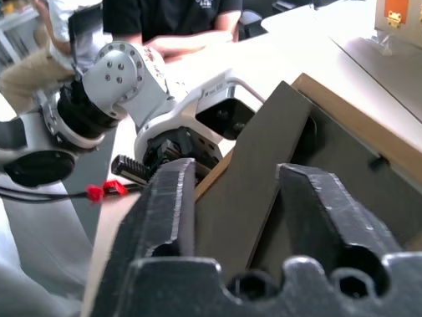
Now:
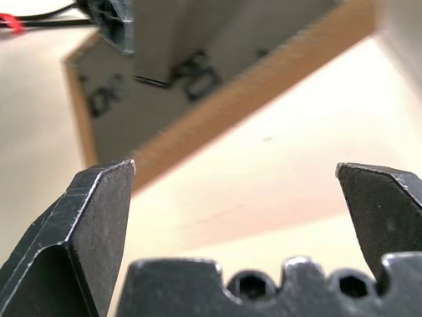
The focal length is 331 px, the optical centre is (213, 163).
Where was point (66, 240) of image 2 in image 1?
on the gripper
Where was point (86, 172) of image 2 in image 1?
on the gripper
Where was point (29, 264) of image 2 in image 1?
on the gripper
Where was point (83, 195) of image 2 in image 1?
on the gripper
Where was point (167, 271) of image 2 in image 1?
on the gripper
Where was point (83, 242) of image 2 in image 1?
on the gripper
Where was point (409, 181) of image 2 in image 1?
on the gripper
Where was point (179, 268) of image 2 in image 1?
on the gripper
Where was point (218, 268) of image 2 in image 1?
on the gripper
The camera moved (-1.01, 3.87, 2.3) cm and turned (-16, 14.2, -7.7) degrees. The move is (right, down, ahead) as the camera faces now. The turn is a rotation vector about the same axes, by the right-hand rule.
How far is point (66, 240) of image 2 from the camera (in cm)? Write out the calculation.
In image 1: it moves with the camera, so can't triangulate
Depth ≈ 5.9 cm
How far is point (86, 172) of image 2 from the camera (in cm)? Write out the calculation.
In image 1: it moves with the camera, so can't triangulate
Depth ≈ 8.1 cm
